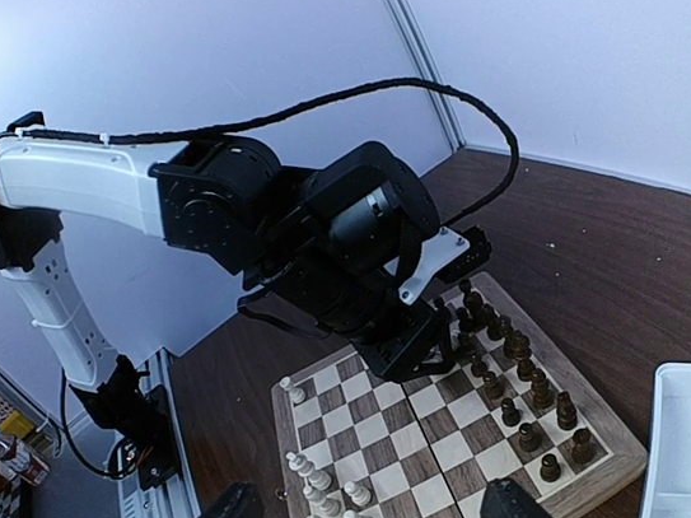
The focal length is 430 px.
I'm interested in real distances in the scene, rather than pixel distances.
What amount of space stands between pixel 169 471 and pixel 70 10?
0.70 m

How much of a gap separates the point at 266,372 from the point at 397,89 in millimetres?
586

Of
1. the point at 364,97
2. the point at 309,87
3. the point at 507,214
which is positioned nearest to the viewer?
the point at 507,214

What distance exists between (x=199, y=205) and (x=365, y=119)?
610mm

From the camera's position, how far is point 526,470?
28.0 cm

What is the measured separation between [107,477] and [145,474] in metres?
0.11

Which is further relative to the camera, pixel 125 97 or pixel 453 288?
pixel 125 97

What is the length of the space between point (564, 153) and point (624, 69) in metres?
0.21

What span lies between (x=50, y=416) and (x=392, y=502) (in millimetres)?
718

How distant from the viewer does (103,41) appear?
1.824 ft

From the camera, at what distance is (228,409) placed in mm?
536

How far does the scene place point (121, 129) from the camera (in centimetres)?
61.5

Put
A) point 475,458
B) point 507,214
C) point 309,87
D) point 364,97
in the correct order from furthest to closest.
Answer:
point 364,97 → point 309,87 → point 507,214 → point 475,458

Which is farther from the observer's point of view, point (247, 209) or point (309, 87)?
point (309, 87)

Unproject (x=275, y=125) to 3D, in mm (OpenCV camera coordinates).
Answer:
(-124, -235, 731)

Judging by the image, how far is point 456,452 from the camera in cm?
32.2

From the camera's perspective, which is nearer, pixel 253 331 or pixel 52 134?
pixel 52 134

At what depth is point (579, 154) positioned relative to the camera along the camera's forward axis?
0.61 metres

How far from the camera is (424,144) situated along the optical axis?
871 millimetres

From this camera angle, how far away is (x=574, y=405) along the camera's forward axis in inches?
11.85

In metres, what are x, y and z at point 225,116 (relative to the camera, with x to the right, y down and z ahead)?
(-0.203, -0.241, 0.687)

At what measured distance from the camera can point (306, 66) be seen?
0.72 metres

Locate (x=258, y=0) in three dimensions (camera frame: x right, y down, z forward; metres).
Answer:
(-0.153, -0.445, 0.645)
